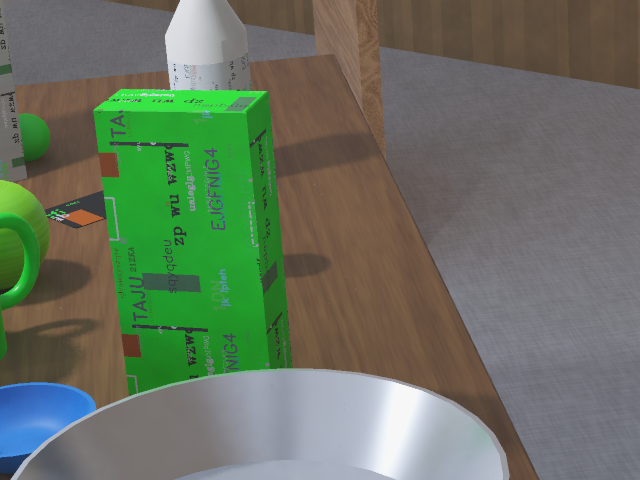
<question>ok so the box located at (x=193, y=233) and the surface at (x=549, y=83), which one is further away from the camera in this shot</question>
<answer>surface at (x=549, y=83)</answer>
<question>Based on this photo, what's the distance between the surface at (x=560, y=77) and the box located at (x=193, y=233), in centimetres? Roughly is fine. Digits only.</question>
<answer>282</answer>
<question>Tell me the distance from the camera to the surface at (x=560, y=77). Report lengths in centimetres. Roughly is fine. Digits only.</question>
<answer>369</answer>
